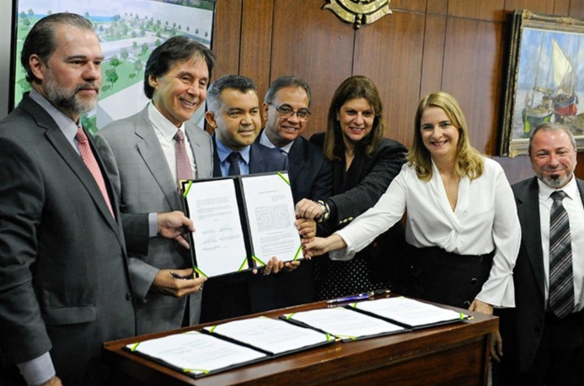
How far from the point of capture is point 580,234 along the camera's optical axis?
3473mm

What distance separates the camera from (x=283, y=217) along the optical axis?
284 cm

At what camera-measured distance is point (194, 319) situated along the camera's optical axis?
2.83 m

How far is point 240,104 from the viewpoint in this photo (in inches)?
121

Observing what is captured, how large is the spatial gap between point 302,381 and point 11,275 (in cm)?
84

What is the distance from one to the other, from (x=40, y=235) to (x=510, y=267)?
80.3 inches

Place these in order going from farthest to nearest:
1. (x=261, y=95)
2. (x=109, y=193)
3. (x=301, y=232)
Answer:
(x=261, y=95) → (x=301, y=232) → (x=109, y=193)

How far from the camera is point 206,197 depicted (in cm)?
260

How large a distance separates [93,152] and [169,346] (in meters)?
0.69

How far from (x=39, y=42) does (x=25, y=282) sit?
0.71m

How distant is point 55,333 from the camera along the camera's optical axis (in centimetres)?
224

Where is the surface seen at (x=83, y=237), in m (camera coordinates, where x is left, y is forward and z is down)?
(0.61, 2.24, 0.13)

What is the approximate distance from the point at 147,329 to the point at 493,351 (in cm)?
173

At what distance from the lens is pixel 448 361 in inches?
102

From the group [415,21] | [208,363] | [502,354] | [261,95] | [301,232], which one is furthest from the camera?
[415,21]

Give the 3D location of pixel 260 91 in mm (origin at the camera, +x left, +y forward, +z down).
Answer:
(189, 4634, -619)

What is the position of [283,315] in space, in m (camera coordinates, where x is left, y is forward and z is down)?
(0.03, 2.56, 0.41)

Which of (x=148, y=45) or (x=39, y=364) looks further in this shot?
(x=148, y=45)

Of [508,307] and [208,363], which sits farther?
[508,307]

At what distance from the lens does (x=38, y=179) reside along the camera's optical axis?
6.99 ft

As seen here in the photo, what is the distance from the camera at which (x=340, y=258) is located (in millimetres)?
3304

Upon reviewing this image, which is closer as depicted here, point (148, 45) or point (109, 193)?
point (109, 193)

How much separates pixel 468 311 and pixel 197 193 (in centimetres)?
108
